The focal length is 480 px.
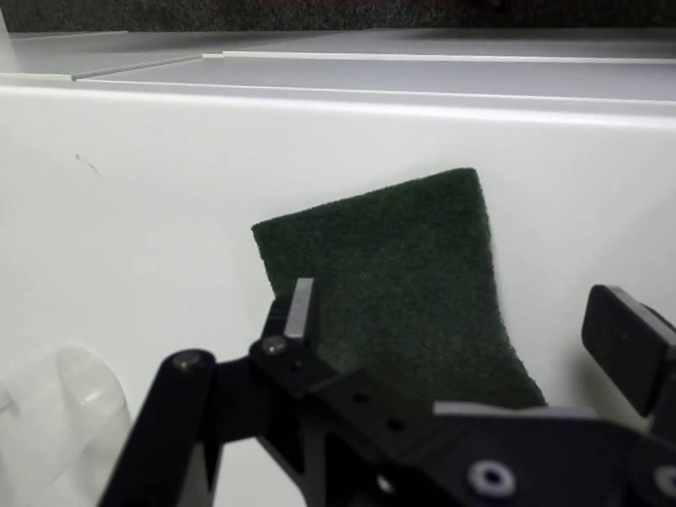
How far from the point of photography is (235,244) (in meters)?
0.280

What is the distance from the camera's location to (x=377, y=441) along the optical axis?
0.266 ft

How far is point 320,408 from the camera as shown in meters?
0.094

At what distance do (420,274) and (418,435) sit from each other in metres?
0.149

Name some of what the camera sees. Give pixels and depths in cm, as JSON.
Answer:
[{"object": "cloth", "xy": [389, 260], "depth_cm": 23.0}]

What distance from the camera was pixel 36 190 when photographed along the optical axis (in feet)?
1.073

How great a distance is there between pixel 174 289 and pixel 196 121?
0.117 m

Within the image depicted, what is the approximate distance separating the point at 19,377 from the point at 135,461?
355 mm

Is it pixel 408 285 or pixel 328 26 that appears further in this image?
pixel 328 26

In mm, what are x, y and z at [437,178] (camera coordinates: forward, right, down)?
(211, 44, -33)

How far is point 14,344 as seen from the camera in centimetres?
42.9

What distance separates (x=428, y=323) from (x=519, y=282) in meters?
0.046

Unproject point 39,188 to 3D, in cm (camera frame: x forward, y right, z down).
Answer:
(32.5, -20.1, -4.4)

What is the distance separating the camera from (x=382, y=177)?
0.227 m

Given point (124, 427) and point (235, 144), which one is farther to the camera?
point (124, 427)

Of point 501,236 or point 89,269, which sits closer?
point 501,236

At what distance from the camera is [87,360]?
1.273 ft

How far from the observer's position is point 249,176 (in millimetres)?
256
